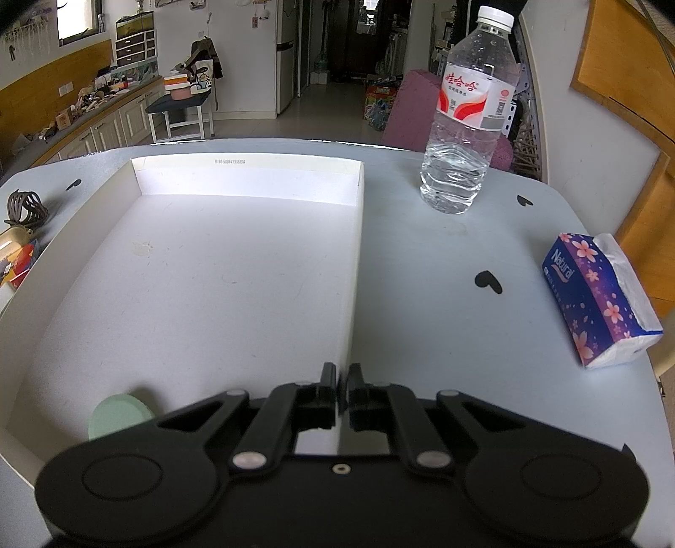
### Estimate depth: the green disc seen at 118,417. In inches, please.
5.5 inches.

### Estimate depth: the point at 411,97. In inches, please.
34.0 inches.

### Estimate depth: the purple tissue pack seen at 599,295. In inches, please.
7.4 inches.

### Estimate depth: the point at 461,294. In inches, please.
9.6 inches.

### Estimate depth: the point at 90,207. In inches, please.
8.9 inches.

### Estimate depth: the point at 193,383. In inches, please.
7.0 inches.

